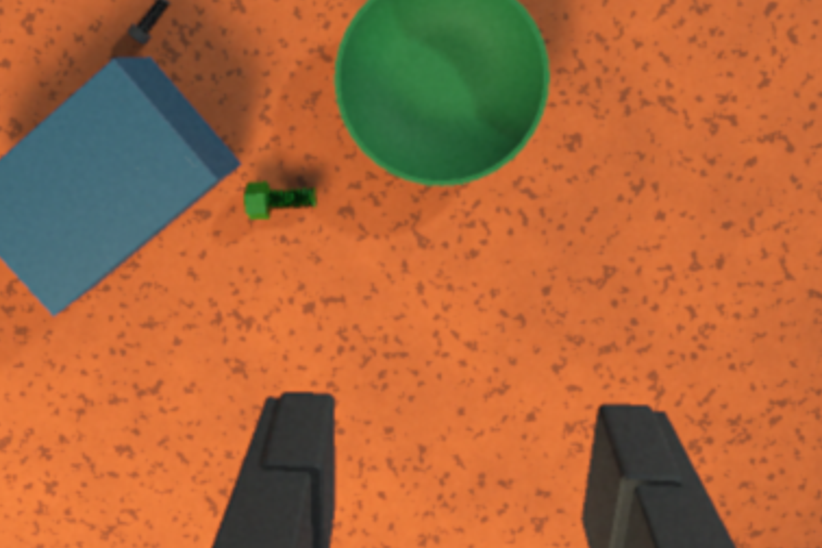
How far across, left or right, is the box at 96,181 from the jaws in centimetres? left 16.7
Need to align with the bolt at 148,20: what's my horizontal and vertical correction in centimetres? left 15.3 and up 1.8
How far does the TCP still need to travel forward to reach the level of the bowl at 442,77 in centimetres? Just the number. 30.1
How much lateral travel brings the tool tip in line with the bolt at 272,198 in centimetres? left 8.7
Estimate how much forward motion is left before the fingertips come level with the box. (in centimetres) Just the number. 24.5
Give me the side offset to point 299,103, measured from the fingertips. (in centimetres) left 7.4
